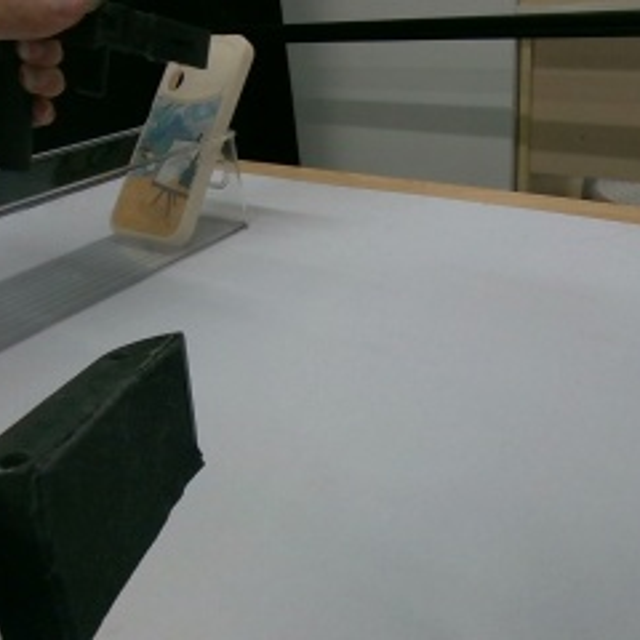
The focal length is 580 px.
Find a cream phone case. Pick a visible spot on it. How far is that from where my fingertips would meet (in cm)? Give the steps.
Where the fingertips would meet: at (447, 353), depth ≈ 11.2 cm
Cream phone case: at (156, 209), depth ≈ 41.6 cm
Ahead = object depth - fingertip depth = 41.6 - 11.2 = 30.4 cm
Right of the fingertips ≈ -18.5 cm
Down from the fingertips ≈ -8.6 cm
Straight-line distance = sqrt(ahead^2 + right^2 + down^2) = sqrt(30.4^2 + (-18.5)^2 + (-8.6)^2) = 36.6 cm
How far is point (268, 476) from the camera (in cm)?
22.4
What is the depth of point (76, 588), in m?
0.063
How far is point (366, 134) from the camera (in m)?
1.706
